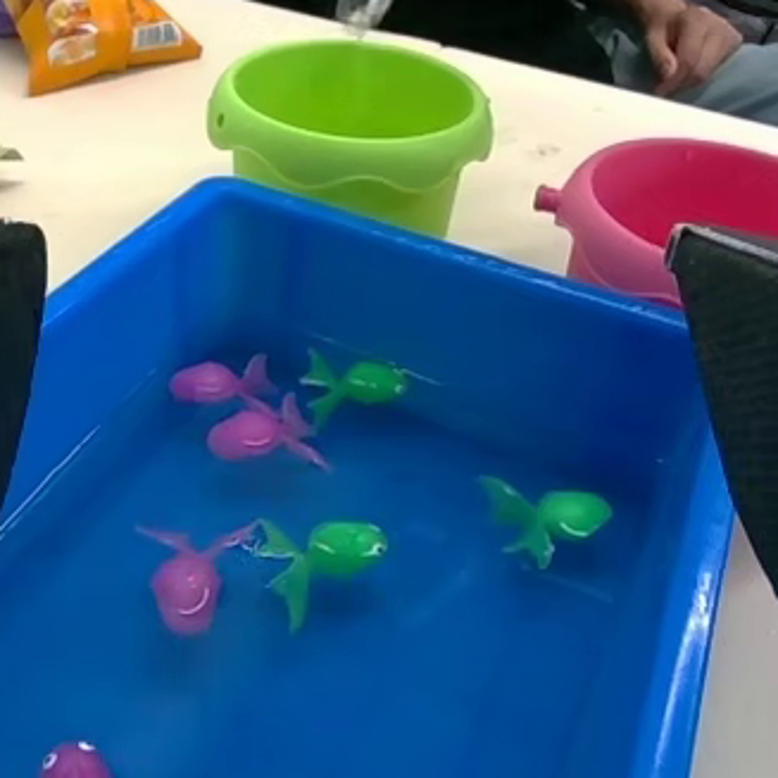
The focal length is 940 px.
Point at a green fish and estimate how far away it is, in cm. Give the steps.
Pixel: (565, 515)
Edges: (536, 564), (547, 494)
Span in the image = sqrt((547 - 536)**2 + (564 - 494)**2) = 71 px
Physical span ~ 2.2 cm
Depth = focal length * physical span / span in the image = 940 * 2.2 / 71 = 29.1 cm
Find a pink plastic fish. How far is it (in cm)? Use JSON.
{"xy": [184, 586], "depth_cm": 25.8}
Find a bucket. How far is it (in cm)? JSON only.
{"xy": [638, 189], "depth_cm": 36.4}
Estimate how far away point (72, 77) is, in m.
0.595
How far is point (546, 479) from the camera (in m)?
0.305
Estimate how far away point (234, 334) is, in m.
0.350
